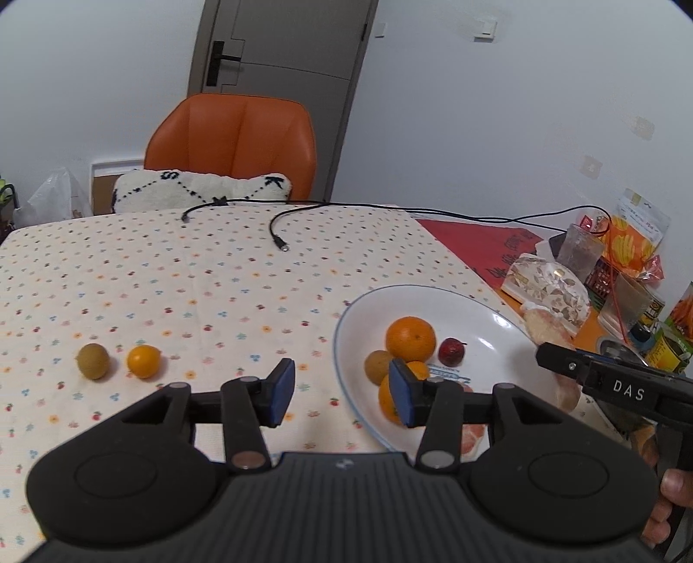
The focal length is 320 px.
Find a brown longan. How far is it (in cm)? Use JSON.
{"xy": [376, 366], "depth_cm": 23.5}
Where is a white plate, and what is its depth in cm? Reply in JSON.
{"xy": [477, 312], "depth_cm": 31.1}
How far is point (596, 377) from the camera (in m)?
0.140
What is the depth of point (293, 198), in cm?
78.5
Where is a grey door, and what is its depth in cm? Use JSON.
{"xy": [282, 65], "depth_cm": 130.9}
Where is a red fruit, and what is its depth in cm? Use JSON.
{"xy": [451, 351], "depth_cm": 27.3}
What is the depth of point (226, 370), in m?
0.230
